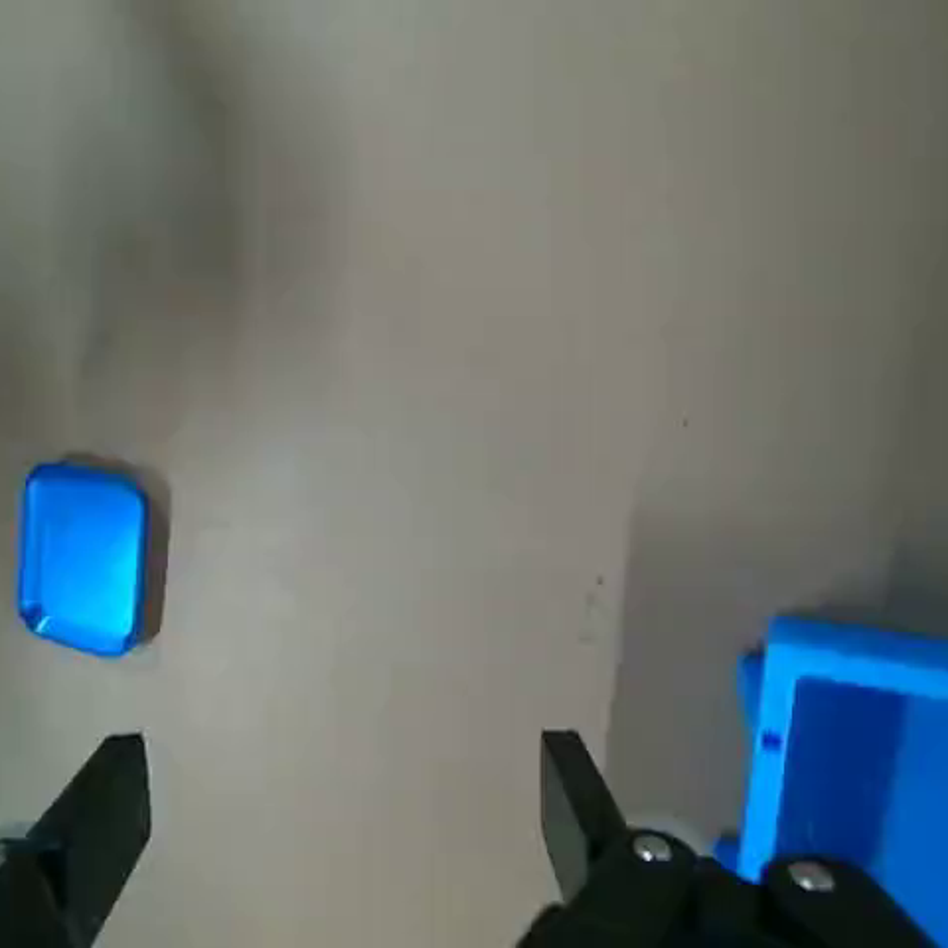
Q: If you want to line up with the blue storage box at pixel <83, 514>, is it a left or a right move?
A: Left
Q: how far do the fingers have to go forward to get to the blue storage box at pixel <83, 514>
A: 295 mm
